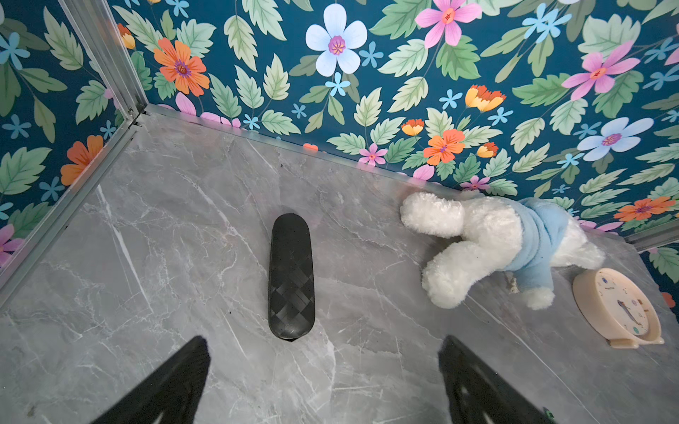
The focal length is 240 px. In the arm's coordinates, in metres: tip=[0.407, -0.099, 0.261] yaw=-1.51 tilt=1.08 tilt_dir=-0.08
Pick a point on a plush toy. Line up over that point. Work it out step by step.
Plush toy: at (524, 236)
Going straight down, the gripper lands at: (279, 371)
Error right in the picture ≈ 0.340 m
Error up in the picture ≈ 0.160 m
Picture right, in the arm's axes = (cos(yaw), sin(yaw)) = (cos(-1.51), sin(-1.51)) = (0.061, -0.998)
Picture up, in the arm's axes = (-sin(yaw), cos(yaw)) = (0.998, 0.061)
Move = error right × picture right + error up × picture up = 0.340 × (0.061, -0.998) + 0.160 × (0.998, 0.061) = (0.180, -0.330) m
Goal = tip + move = (0.407, -0.099) + (0.180, -0.330) = (0.587, -0.429) m
Distance to move = √(0.180² + (-0.330)²) = 0.376 m
Lined up already (within 0.02 m)? 0.376 ≥ 0.02, so no
